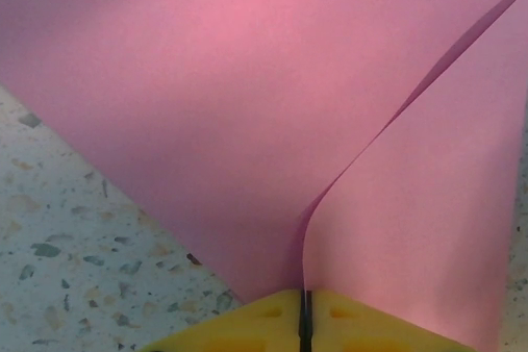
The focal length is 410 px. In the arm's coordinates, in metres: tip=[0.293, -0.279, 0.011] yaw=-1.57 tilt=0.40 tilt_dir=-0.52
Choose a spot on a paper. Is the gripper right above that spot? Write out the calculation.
Paper: at (221, 56)
Where the gripper would land: (305, 307)
Error right in the image ~ -0.018 m
Error up in the image ~ 0.056 m
Image right, in the arm's axes = (cos(yaw), sin(yaw)) = (cos(-1.57), sin(-1.57)) = (0.001, -1.000)
Image up, in the arm's axes = (-sin(yaw), cos(yaw)) = (1.000, 0.001)
Move = error right * image right + error up * image up = -0.018 * (0.001, -1.000) + 0.056 * (1.000, 0.001) = (0.056, 0.018) m
Target = tip + move = (0.293, -0.279) + (0.056, 0.018) = (0.349, -0.261) m
Distance to move = sqrt(0.056**2 + 0.018**2) = 0.059 m
Lined up (within 0.02 m)? 0.059 >= 0.02, so no
